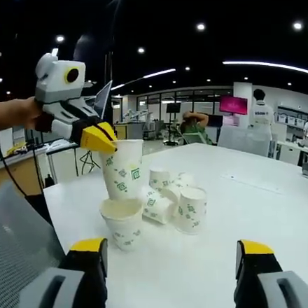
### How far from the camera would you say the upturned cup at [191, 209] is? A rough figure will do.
Approx. 256 millimeters.

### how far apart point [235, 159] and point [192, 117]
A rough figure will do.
Approx. 1330 millimeters.

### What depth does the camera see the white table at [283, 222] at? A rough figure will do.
Approx. 241 millimeters.

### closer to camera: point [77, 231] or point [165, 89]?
Point [77, 231].

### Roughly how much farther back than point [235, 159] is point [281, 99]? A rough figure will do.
Approx. 2500 millimeters.

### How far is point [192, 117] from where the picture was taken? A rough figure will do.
Approx. 2014 millimeters.

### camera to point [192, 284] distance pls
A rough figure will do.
Approx. 151 millimeters.

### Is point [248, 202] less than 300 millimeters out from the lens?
No.

